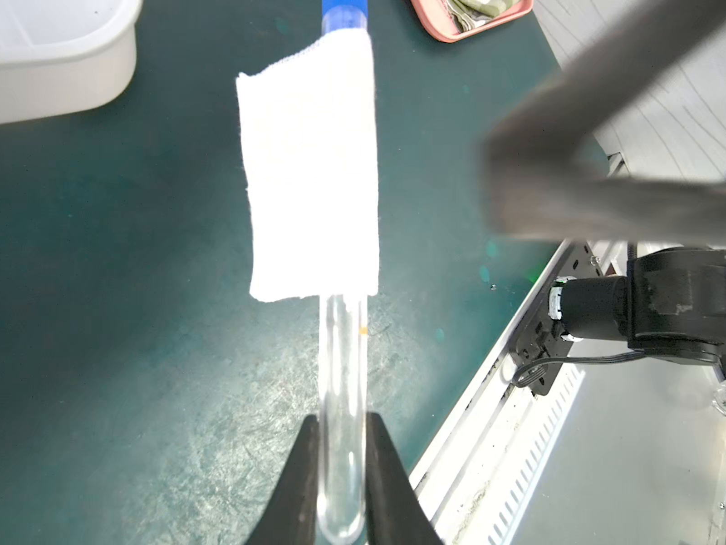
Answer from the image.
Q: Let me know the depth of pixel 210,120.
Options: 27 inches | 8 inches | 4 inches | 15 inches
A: 8 inches
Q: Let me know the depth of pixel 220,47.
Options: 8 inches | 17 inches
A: 8 inches
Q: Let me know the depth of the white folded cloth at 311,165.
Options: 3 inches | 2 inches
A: 3 inches
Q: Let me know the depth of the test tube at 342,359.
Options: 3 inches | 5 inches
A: 3 inches
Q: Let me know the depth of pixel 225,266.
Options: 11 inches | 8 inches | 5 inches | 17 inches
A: 8 inches
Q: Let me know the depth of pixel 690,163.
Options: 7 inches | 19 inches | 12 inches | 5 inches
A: 19 inches
